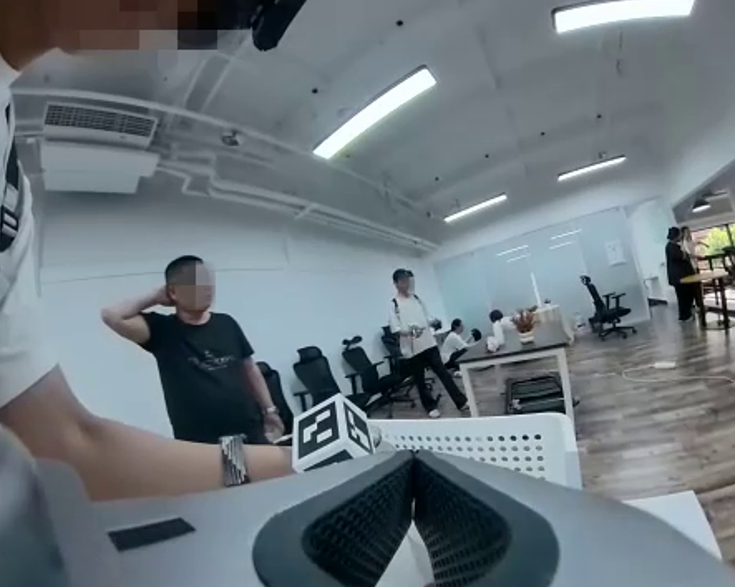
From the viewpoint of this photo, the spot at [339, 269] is twelve feet away.
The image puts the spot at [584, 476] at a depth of three feet.
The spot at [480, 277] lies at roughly sixteen feet from the camera.
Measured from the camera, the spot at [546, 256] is fourteen feet away.
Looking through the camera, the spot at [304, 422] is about one foot away.
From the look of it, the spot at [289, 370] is nine feet from the camera.
